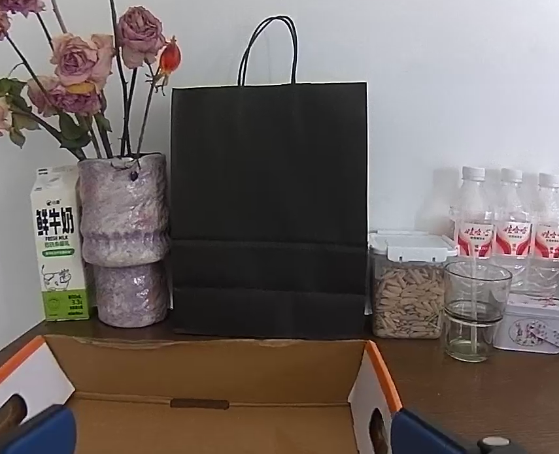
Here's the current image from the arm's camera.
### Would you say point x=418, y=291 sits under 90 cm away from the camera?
yes

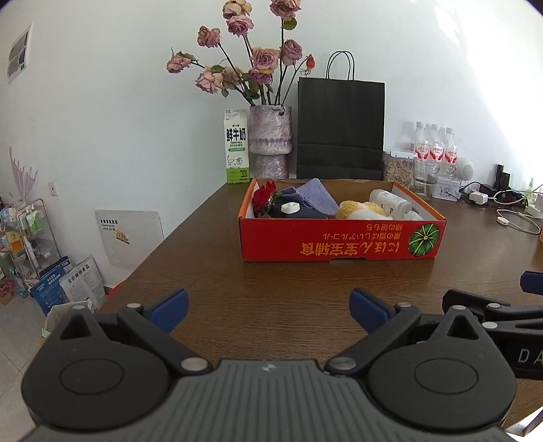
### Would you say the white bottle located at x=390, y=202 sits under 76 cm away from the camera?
yes

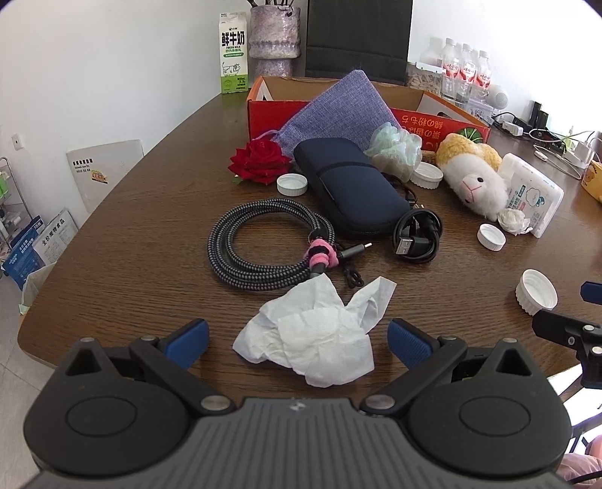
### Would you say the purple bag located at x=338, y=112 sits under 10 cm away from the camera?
no

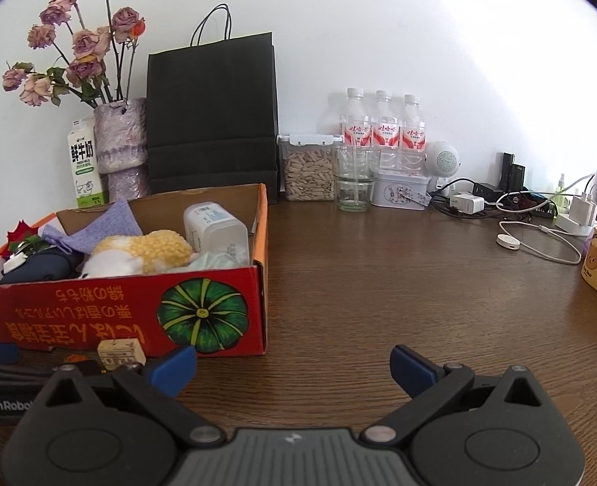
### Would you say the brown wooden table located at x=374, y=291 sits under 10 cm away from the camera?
no

